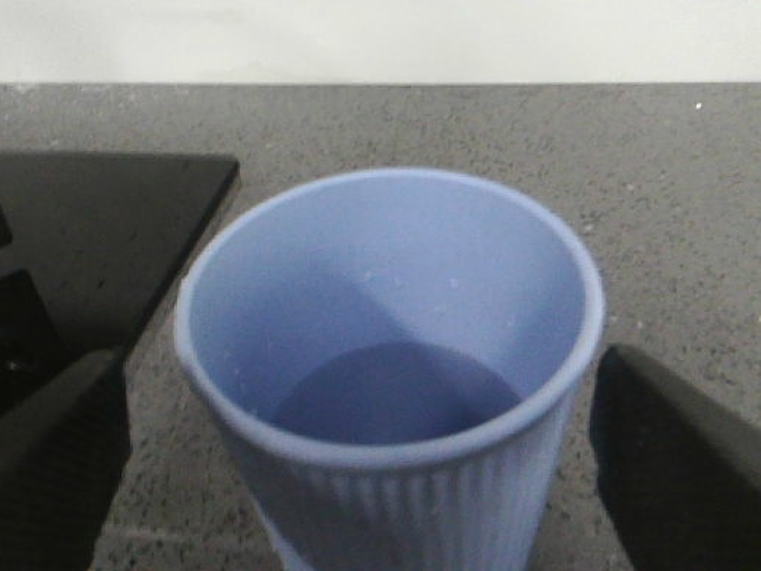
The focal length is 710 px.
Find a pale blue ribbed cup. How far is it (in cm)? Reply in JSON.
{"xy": [404, 262], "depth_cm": 19.0}
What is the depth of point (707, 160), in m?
0.371
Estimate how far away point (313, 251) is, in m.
0.182
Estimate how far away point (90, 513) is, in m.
0.093
